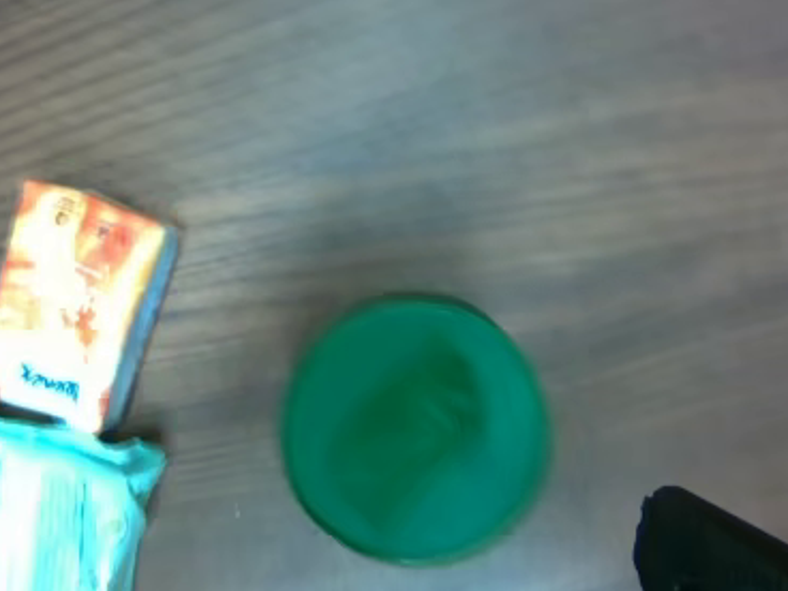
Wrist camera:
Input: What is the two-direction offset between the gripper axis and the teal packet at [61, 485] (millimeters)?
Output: Left by 84 millimeters, down by 93 millimeters
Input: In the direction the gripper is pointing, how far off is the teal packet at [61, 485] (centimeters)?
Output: 11.0 centimeters
